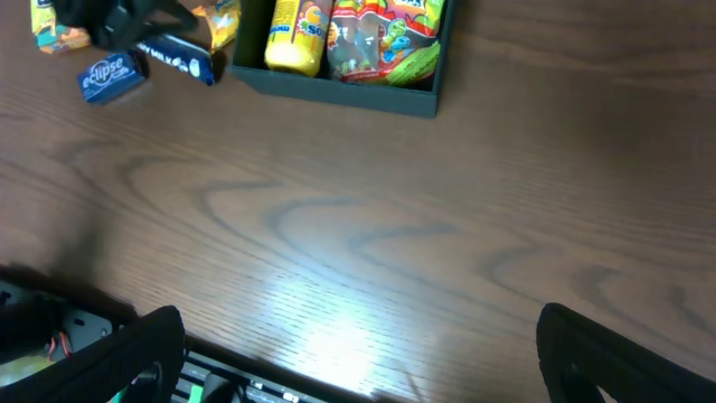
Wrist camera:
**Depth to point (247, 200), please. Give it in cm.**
41.9

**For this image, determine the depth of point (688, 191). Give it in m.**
0.339

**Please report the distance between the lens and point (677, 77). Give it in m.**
0.345

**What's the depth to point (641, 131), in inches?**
13.7

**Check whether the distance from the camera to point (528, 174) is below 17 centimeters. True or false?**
false

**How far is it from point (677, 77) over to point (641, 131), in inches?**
2.3

